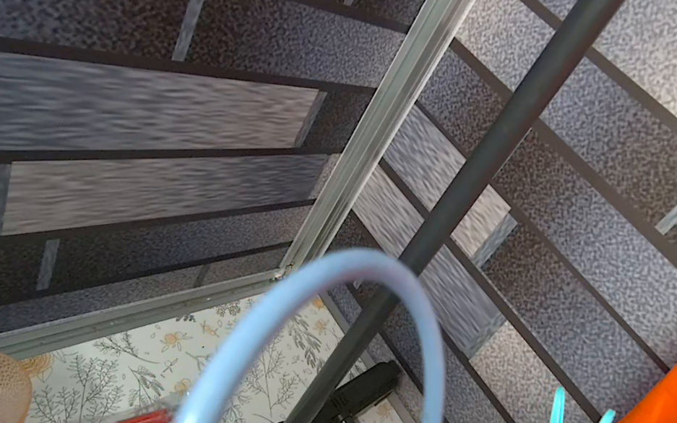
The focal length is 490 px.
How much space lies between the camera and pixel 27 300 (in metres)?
0.548

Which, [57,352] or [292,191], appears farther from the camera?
[292,191]

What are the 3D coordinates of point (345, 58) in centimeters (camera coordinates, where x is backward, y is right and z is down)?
(-55.5, 1.3, -16.0)

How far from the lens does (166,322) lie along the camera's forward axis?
0.595m

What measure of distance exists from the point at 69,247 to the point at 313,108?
0.286m

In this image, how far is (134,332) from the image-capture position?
1.870ft

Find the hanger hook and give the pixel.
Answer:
(365, 264)

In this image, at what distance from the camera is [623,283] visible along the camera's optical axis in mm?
462

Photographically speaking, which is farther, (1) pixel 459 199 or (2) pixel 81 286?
(2) pixel 81 286

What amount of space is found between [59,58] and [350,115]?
0.329 meters

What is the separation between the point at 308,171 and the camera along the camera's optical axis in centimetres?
66.8

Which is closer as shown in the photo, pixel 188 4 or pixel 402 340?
pixel 188 4

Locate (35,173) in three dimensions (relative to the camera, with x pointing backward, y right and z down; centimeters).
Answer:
(-44.7, -24.6, -2.8)

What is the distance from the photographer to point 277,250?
768 mm

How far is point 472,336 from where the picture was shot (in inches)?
23.39

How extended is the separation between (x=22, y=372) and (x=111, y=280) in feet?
0.673

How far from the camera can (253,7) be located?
1.453 feet

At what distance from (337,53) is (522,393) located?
426mm
